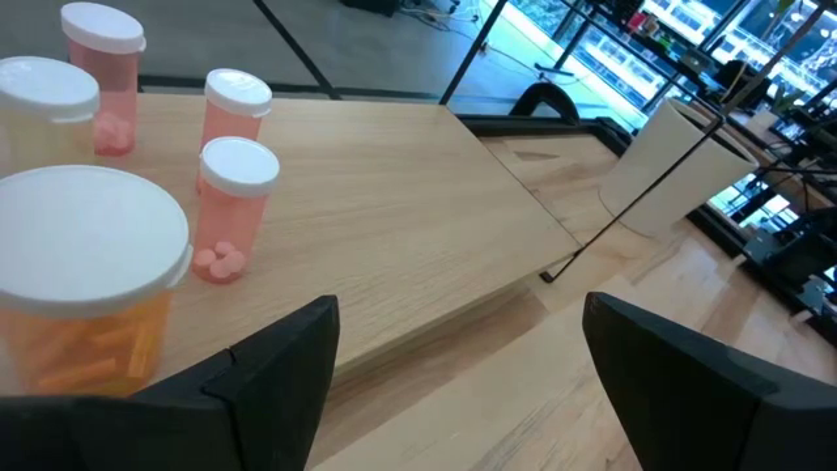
| distance from fingertips to the pink-filled bottle at (239,164) | 3.8 inches |
| sideways offset of the white-capped orange bottle at (97,249) from fingertips | 3.3 inches to the left |
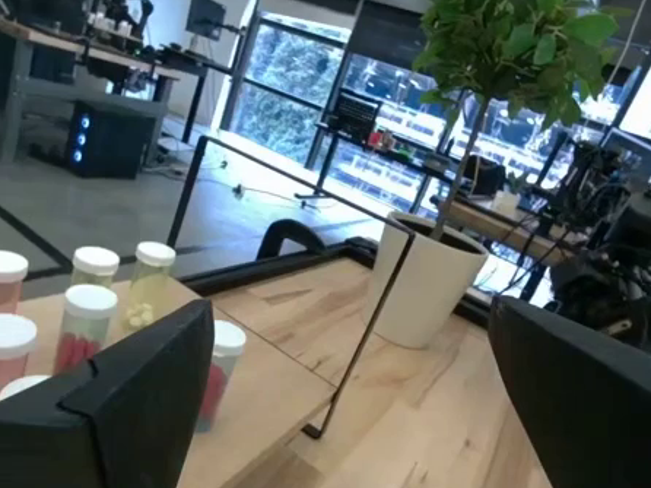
| distance from fingertips to the white cap at (0,332) | 6.8 inches |
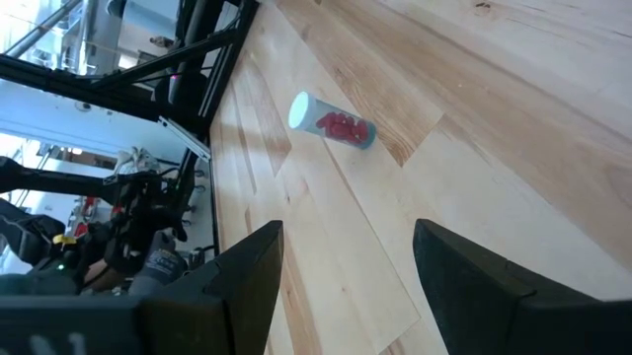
| distance from fingertips to the white cap at (303,105) | 4.7 inches |
